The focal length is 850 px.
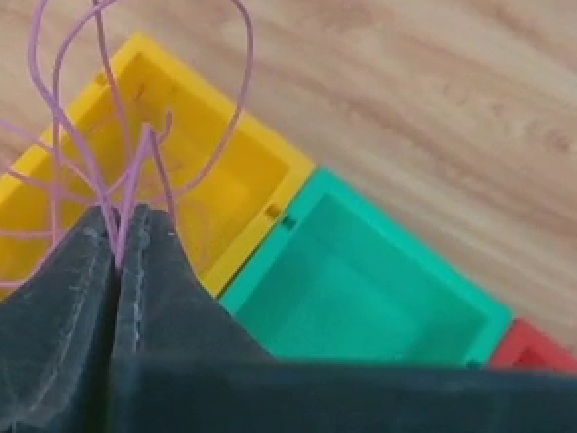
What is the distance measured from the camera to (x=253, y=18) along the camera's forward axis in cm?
53.8

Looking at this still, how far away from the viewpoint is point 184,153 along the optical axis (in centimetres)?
48.9

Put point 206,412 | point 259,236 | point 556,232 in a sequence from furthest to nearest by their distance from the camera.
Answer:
point 556,232, point 259,236, point 206,412

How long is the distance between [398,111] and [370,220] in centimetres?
12.7

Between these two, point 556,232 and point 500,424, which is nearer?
point 500,424

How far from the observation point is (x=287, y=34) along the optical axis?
541 millimetres

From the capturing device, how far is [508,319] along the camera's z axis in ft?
1.462

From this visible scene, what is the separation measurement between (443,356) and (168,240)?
35.8 cm

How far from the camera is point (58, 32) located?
1.673 feet

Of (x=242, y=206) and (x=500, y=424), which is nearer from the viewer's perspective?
(x=500, y=424)

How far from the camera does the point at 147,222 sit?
0.436ft

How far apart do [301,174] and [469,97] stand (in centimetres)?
16.7

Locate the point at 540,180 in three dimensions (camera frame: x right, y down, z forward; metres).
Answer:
(0.152, -0.024, 0.554)

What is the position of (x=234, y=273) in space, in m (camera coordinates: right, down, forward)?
(-0.028, 0.028, 0.423)

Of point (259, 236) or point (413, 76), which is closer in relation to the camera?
point (259, 236)

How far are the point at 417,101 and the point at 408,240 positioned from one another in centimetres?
13.6

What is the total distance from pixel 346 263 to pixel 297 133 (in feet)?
0.279

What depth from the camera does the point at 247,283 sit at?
1.386ft

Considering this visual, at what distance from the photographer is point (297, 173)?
440 mm

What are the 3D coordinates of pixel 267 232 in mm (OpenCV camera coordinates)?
(-12, 7, 431)

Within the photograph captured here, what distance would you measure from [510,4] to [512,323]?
235mm

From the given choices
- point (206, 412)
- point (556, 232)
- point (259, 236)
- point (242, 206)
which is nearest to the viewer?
point (206, 412)

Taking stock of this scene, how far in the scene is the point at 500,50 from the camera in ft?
1.865
